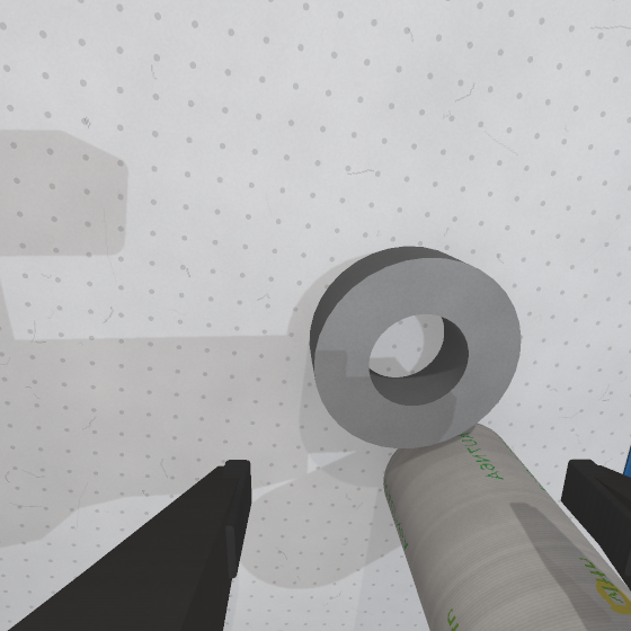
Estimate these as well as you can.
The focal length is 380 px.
Q: distance camera the spot at pixel (78, 79)
(1) 7 inches (2) 4 inches (3) 2 inches
A: 2
Q: What distance is the spot at pixel (347, 584) from the camera at?
(1) 4 inches (2) 7 inches (3) 2 inches
A: 2
Q: Which has more distance from the camera: the spot at pixel (345, 477) or the spot at pixel (485, 486)?
(1) the spot at pixel (345, 477) (2) the spot at pixel (485, 486)
A: 1
Q: Camera-to-spot at pixel (143, 134) range?
(1) 4 inches (2) 19 inches (3) 9 inches (4) 41 inches
A: 1
Q: The spot at pixel (325, 46) is how far from the camera?
(1) 9 inches (2) 4 inches
A: 2
Q: what is distance between the spot at pixel (347, 584) and the spot at pixel (78, 79)
(1) 3 inches (2) 5 inches (3) 2 inches (4) 9 inches
A: 4
Q: Can you measure the spot at pixel (485, 486) to the spot at pixel (25, 332)?
(1) 6 inches (2) 3 inches (3) 1 inch
A: 1
Q: Compute the depth of the spot at pixel (25, 332) in camera coordinates.
(1) 2 inches (2) 3 inches (3) 1 inch (4) 5 inches
A: 4
